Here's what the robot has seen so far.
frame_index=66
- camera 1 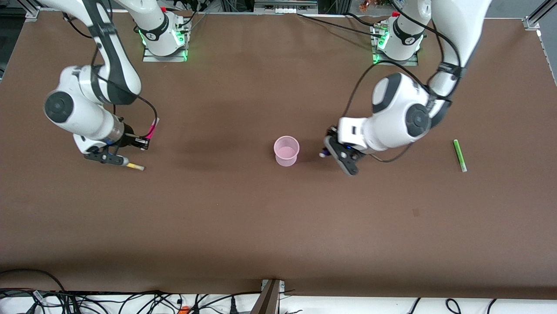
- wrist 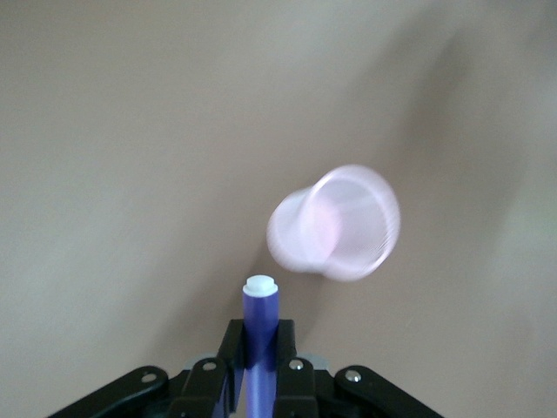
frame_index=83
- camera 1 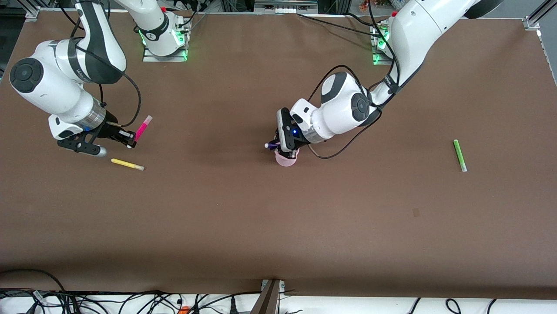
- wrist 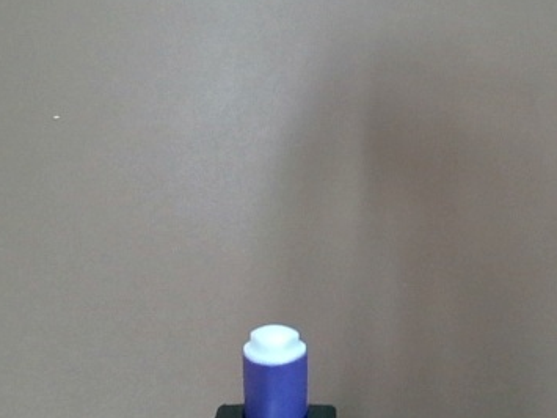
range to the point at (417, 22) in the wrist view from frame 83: 0.47 meters
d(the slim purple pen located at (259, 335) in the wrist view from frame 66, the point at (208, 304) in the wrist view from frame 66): 0.20 meters
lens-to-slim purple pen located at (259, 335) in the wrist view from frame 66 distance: 0.14 meters
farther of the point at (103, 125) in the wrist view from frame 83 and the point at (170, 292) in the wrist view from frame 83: the point at (103, 125) in the wrist view from frame 83
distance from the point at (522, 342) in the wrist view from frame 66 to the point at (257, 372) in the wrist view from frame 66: 0.48 meters
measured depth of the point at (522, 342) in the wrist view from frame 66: 0.46 meters
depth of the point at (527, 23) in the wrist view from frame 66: 0.58 meters
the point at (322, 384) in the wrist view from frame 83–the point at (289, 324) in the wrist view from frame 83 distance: 0.04 meters
